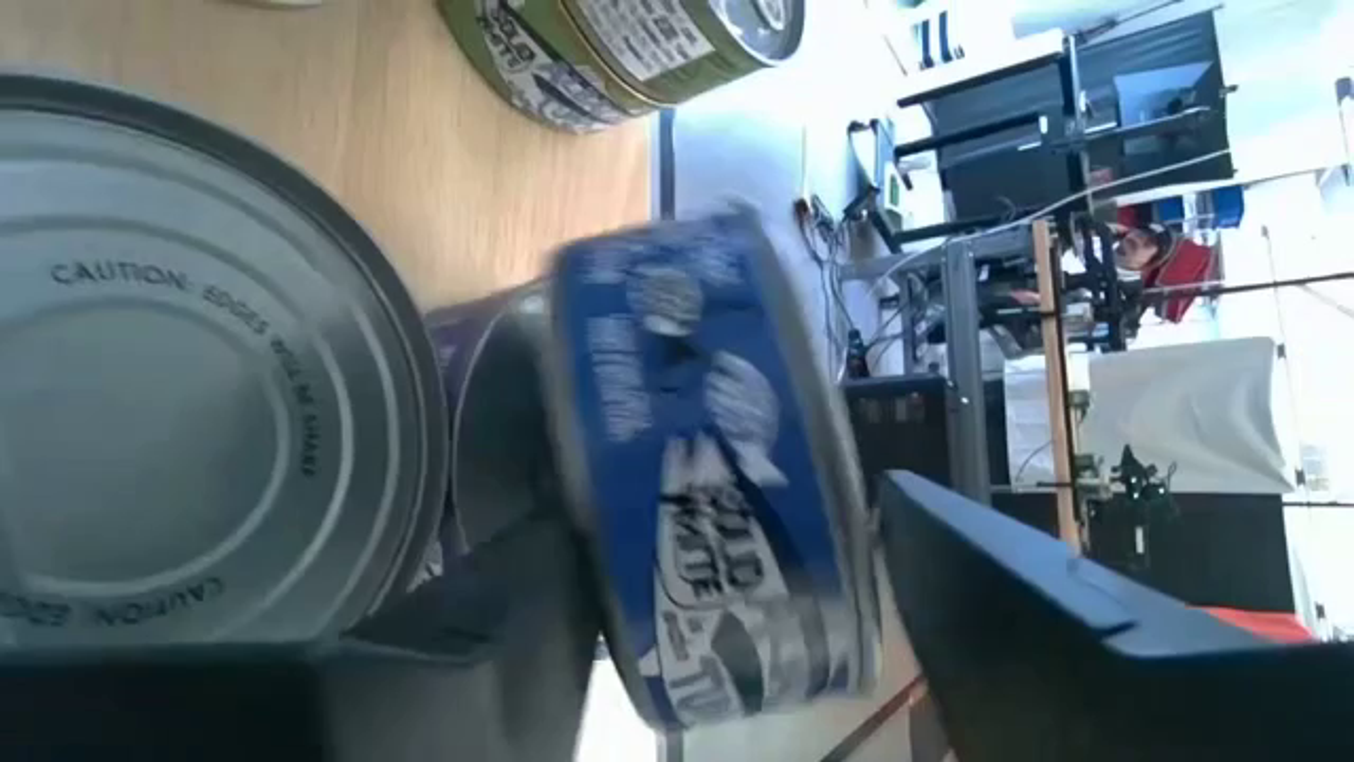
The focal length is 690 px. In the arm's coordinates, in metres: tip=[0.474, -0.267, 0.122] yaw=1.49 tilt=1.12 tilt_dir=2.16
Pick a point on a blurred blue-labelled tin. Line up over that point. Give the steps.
Blurred blue-labelled tin: at (709, 466)
Where the gripper would land: (541, 509)
Gap right in the image ≈ -0.024 m, ignoring height (the point only appears right of the landing spot because of the viewpoint)
Gap up in the image ≈ 0.003 m
Image right, in the arm's axes = (cos(yaw), sin(yaw)) = (cos(1.49), sin(1.49)) = (0.081, 0.997)
Image up, in the arm's axes = (-sin(yaw), cos(yaw)) = (-0.997, 0.081)
Move = gap right × image right + gap up × image up = -0.024 × (0.081, 0.997) + 0.003 × (-0.997, 0.081) = (-0.005, -0.024) m
Goal = tip + move = (0.474, -0.267) + (-0.005, -0.024) = (0.469, -0.291) m
Distance to move = √((-0.005)² + (-0.024)²) = 0.025 m
Lined up before the move (within 0.02 m)? 0.025 ≥ 0.02, so no
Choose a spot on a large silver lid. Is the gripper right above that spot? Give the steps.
Large silver lid: at (193, 426)
Where the gripper would land: (541, 509)
Gap right in the image ≈ -0.061 m
Gap up in the image ≈ 0.007 m
Image right, in the arm's axes = (cos(yaw), sin(yaw)) = (cos(1.49), sin(1.49)) = (0.081, 0.997)
Image up, in the arm's axes = (-sin(yaw), cos(yaw)) = (-0.997, 0.081)
Move = gap right × image right + gap up × image up = -0.061 × (0.081, 0.997) + 0.007 × (-0.997, 0.081) = (-0.012, -0.060) m
Goal = tip + move = (0.474, -0.267) + (-0.012, -0.060) = (0.462, -0.327) m
Distance to move = √((-0.012)² + (-0.060)²) = 0.061 m
Lined up (within 0.02 m)? 0.061 ≥ 0.02, so no
